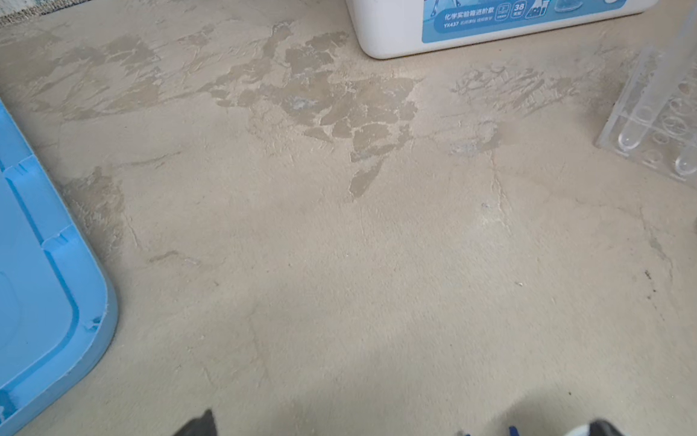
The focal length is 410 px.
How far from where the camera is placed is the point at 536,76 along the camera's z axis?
1.026ft

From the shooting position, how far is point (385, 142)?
0.295m

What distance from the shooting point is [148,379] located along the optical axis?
0.229 meters

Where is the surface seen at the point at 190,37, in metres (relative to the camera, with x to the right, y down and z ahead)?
(-0.140, -0.153, 0.387)

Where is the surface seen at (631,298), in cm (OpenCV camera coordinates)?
(16.2, 4.3, 21.3)

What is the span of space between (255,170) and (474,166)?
15.3cm

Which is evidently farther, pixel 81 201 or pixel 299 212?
pixel 81 201

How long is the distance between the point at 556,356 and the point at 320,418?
4.96 inches

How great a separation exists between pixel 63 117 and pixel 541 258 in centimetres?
36.7

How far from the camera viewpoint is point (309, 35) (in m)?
0.371

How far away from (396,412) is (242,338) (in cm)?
9.2

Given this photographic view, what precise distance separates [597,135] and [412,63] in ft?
0.513

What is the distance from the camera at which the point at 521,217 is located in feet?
0.817

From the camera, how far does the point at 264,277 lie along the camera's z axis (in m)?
0.251

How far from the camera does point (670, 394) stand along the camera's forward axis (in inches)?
7.33

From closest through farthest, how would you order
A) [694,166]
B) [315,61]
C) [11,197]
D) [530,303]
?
[530,303], [694,166], [11,197], [315,61]

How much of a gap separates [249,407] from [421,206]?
0.145m

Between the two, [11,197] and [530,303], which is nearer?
[530,303]

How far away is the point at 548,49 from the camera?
328 millimetres

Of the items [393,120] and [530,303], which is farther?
[393,120]

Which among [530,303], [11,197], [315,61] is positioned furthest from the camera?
[315,61]

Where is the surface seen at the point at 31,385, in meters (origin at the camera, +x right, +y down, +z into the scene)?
(-0.160, 0.081, 0.232)

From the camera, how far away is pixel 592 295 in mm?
217
